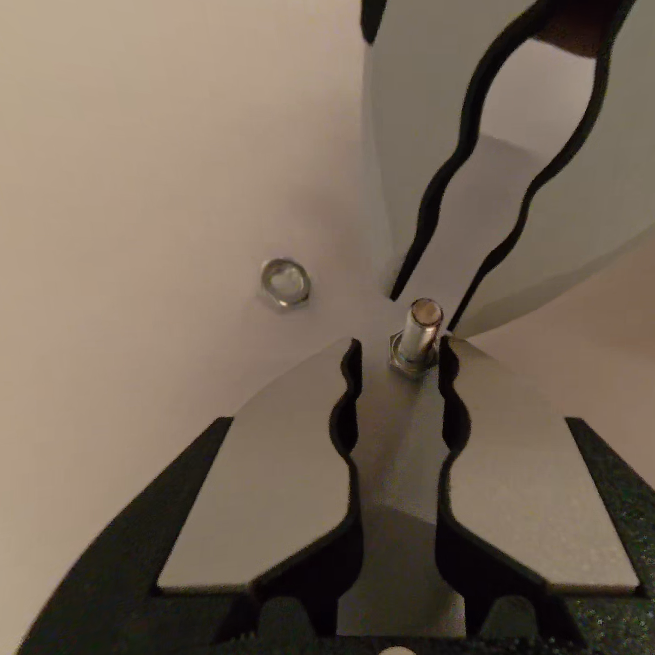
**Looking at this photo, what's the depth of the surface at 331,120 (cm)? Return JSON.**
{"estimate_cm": 18.5}

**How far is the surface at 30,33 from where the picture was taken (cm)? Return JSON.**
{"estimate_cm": 20.6}

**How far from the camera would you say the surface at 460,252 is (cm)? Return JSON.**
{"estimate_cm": 16.1}

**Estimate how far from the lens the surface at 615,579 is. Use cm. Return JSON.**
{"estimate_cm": 5.4}

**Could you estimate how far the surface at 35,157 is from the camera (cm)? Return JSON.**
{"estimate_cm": 18.6}

